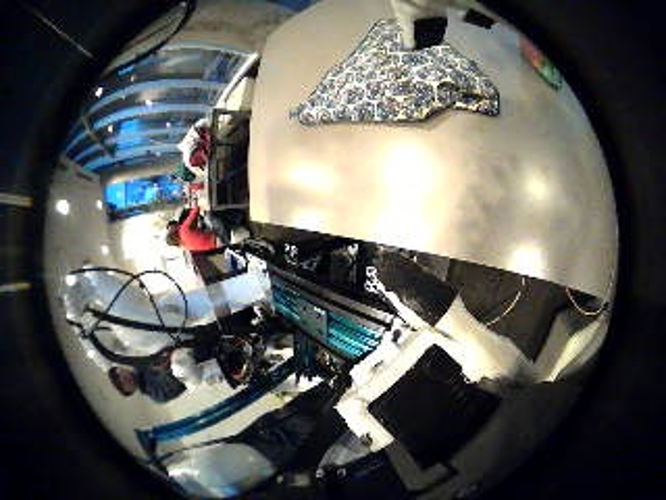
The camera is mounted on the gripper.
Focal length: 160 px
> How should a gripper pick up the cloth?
Pinch an edge or corner and lift gently.
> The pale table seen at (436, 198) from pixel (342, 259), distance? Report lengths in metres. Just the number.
0.533
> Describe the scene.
A round fisheye view shows a pale, shiny tabletop with a patterned cloth lying on it. Beside and below it is a clutter of dark equipment, cables and metal rails. A person in red and other figures are in the background of a large indoor space.
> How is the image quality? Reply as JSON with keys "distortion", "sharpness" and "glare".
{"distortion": "strong fisheye", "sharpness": "soft", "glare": "bright reflections on the tabletop"}
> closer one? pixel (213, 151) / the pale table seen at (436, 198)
pale table seen at (436, 198)
